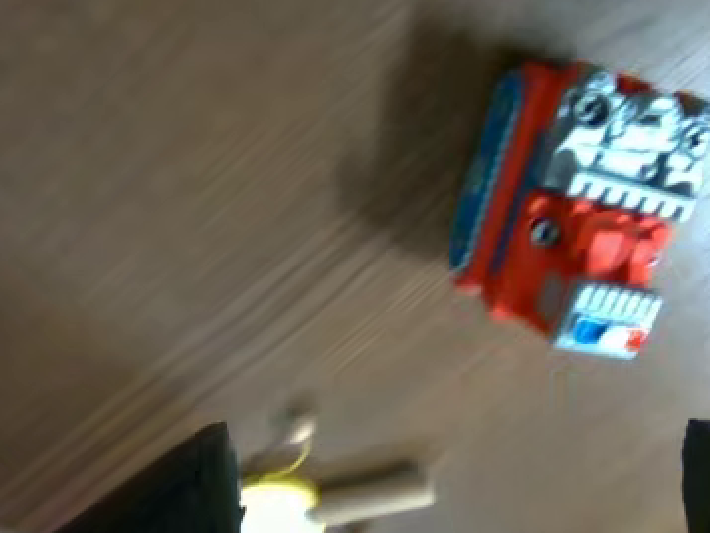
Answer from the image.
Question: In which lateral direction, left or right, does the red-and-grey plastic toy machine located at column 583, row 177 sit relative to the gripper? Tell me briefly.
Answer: Confirmed: right.

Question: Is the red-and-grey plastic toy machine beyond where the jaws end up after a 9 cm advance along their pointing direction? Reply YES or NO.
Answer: YES.

